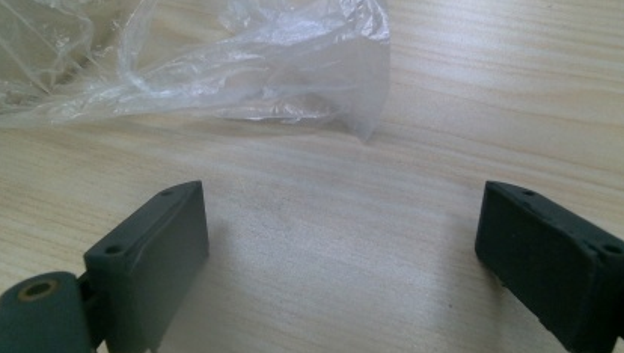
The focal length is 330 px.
**What's the distance from my viewpoint to point (27, 130)?
(a) 24.2 cm (b) 12.5 cm**
b

**Estimate how far from the lens point (222, 154) is.
(a) 7.3 cm (b) 12.0 cm**
b

**distance point (436, 62) and point (529, 276)
(a) 17.0 cm (b) 48.2 cm (c) 28.6 cm (d) 10.1 cm**
d

